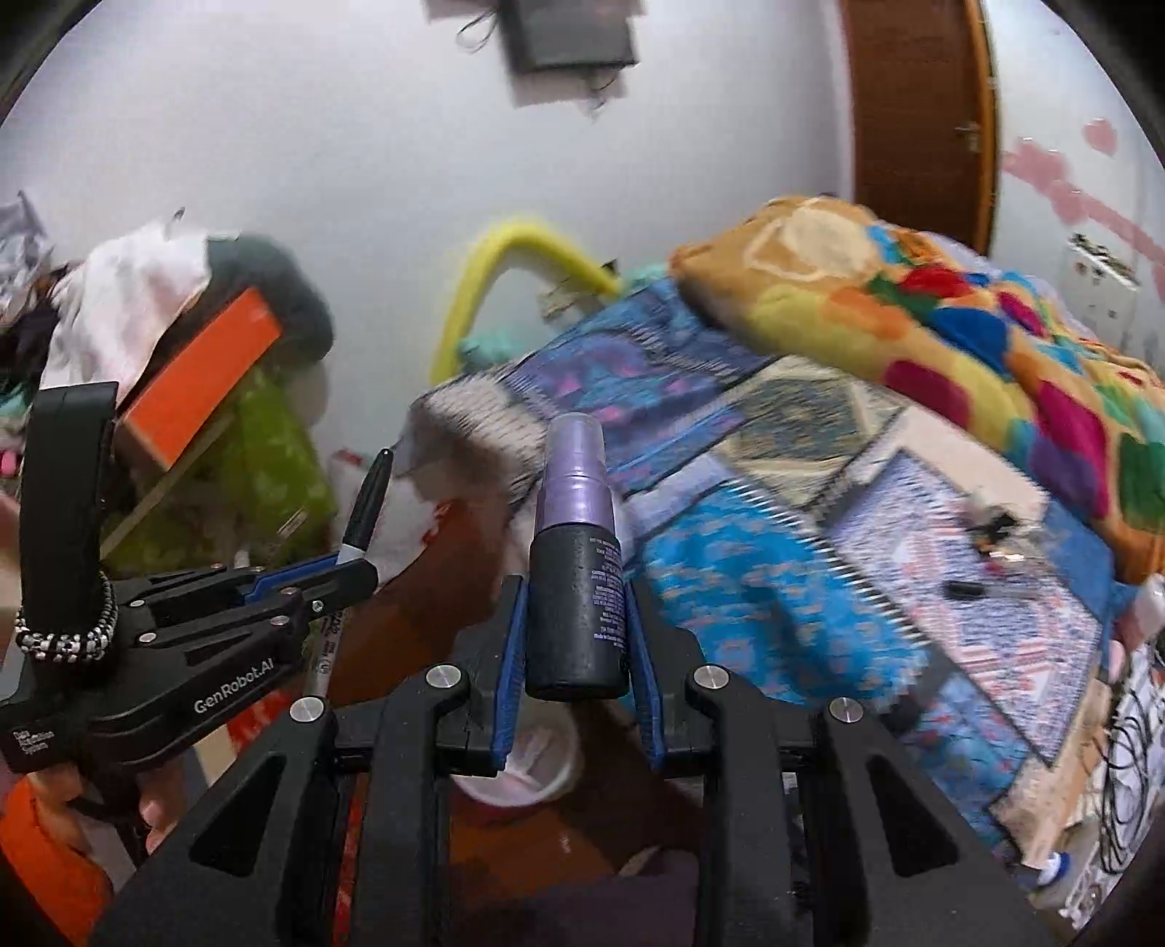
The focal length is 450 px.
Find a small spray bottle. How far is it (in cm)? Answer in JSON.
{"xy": [576, 583], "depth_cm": 11.1}
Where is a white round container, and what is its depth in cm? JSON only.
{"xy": [525, 764], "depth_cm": 64.1}
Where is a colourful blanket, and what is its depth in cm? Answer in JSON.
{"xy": [909, 307], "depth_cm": 53.1}
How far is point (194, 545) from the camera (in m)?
0.53
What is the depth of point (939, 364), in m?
0.42
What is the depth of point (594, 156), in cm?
111.8
